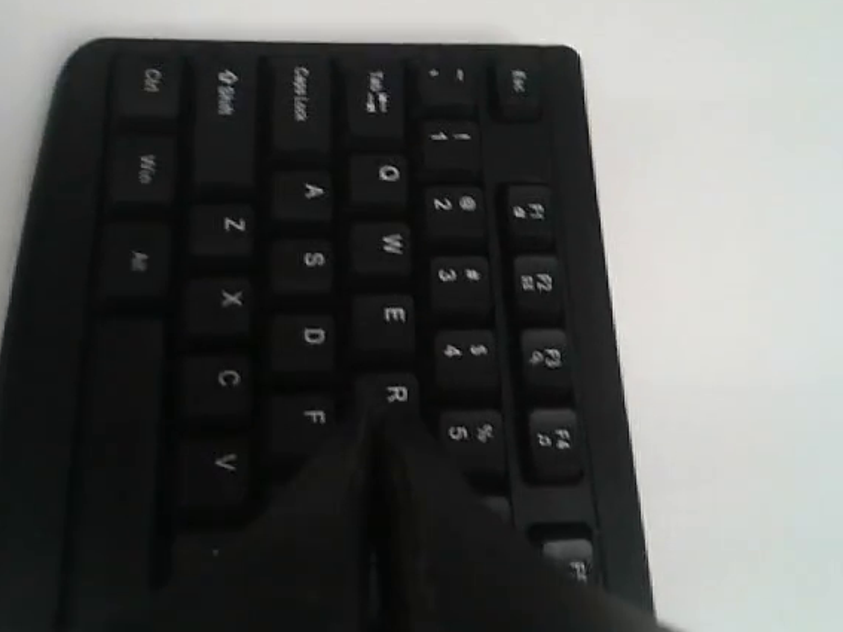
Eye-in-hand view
hey, quick one: which side does the keyboard at (x=280, y=235) need to scoot toward to be centred horizontally in the picture?
A. left
B. right
=> B.
Which way, up or down in the image, would the key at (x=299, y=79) have to slide to end up at the keyboard at (x=280, y=235)?
A. down
B. up
=> A.
Please say whether the key is narrow enough for gripper fingers that open to 30 millimetres.
A. Yes
B. No
=> A.
